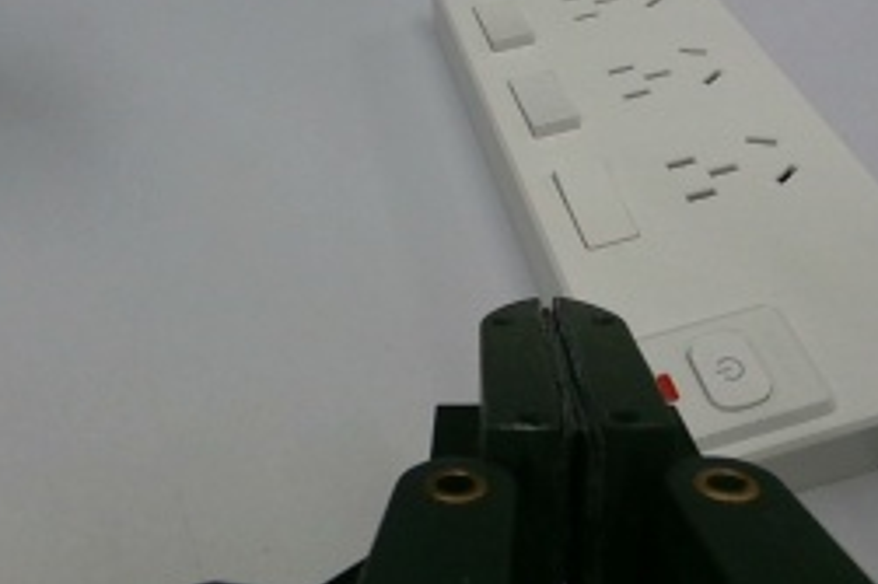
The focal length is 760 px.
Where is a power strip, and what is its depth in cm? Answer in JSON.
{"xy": [708, 218], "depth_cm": 18.8}
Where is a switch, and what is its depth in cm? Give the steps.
Position in the image: (732, 375)
Edge pixels: (711, 332), (748, 407)
Size in pixels = √((748 − 711)² + (407 − 332)²) = 84 px
Actual size ≈ 1.8 cm
Distance = focal length × actual size / size in pixels = 760 × 1.8 / 84 = 16.3 cm
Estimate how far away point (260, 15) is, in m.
0.316
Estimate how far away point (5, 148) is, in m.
0.279
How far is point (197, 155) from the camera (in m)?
0.264
